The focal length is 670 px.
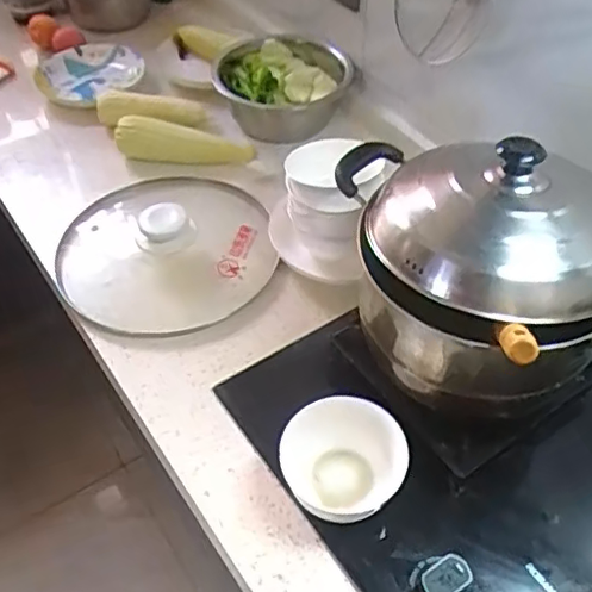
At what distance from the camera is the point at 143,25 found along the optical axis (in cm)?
167.4

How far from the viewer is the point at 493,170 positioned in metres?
0.615

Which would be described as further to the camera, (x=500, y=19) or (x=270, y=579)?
(x=500, y=19)

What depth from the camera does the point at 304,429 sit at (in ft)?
2.384

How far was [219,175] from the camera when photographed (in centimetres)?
111.8

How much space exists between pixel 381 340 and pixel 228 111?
67.8 centimetres

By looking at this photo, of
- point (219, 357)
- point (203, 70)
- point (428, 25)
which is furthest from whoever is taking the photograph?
point (203, 70)

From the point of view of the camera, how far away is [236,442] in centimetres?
78.0

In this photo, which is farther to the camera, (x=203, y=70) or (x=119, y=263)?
(x=203, y=70)

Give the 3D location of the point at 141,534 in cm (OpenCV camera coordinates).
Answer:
(-36.4, 56.0, 159.1)

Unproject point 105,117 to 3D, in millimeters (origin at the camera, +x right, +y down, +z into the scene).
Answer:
(-346, -325, 1238)

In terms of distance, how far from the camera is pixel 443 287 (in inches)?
24.32

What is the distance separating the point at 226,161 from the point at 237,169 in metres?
0.046

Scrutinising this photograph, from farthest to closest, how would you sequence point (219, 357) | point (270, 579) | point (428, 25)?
point (428, 25)
point (219, 357)
point (270, 579)

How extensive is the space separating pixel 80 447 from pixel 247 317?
3.176ft

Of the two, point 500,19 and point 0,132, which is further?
point 0,132

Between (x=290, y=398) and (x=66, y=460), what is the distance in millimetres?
1079

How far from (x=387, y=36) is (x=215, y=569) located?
115.0cm

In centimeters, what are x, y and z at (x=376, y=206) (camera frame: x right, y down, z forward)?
(8.0, -8.8, 66.1)

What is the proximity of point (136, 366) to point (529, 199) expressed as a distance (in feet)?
1.698

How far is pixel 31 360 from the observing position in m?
1.713

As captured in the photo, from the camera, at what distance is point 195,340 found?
0.879 m

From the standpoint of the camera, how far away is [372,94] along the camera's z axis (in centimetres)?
118.8
